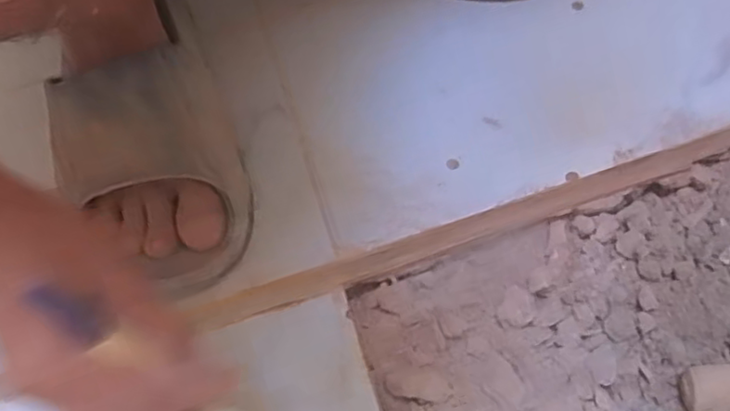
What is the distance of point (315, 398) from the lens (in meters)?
0.448

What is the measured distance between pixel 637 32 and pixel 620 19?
20mm

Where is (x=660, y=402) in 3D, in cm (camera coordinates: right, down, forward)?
(20.9, 13.9, 42.6)

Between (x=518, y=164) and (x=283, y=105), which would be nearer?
(x=518, y=164)

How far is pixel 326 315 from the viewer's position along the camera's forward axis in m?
0.478

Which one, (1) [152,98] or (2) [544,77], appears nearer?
(1) [152,98]

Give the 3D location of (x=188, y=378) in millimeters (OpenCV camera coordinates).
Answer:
(-90, 91, 343)

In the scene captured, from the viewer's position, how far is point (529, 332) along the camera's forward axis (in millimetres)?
482

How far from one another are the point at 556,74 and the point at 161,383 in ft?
1.205

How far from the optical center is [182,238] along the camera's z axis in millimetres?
469

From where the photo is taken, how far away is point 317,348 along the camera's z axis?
46.6 cm

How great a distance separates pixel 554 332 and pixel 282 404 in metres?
0.208

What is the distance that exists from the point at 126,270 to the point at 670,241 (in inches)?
15.15

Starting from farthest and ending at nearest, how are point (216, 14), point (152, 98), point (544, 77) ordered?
1. point (216, 14)
2. point (544, 77)
3. point (152, 98)

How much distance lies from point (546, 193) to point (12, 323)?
345 millimetres

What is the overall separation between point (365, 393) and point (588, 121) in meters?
0.260

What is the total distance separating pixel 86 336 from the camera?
307mm

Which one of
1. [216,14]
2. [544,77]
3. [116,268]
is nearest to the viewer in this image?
[116,268]

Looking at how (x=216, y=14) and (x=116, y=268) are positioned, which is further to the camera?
(x=216, y=14)

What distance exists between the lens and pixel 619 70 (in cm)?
51.2

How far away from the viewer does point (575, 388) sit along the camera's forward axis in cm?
44.3

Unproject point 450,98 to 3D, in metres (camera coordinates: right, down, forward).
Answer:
(0.071, -0.084, 0.529)

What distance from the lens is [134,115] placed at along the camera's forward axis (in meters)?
0.458
